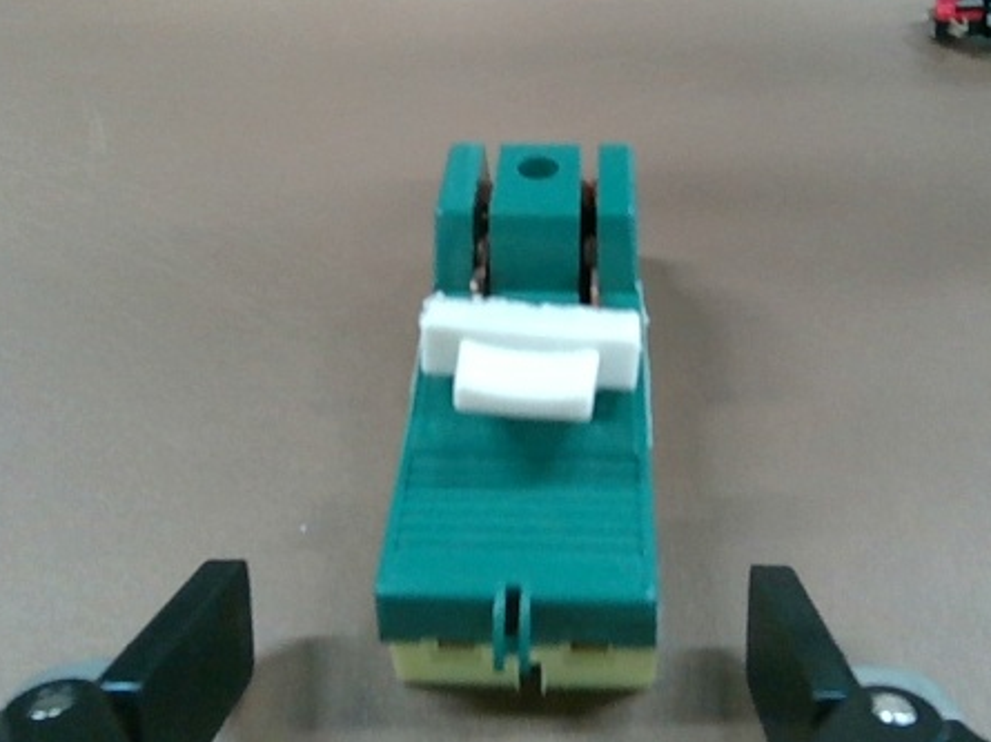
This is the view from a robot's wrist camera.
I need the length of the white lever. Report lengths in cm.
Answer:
4.1 cm.
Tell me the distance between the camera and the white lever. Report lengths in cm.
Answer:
15.5 cm.
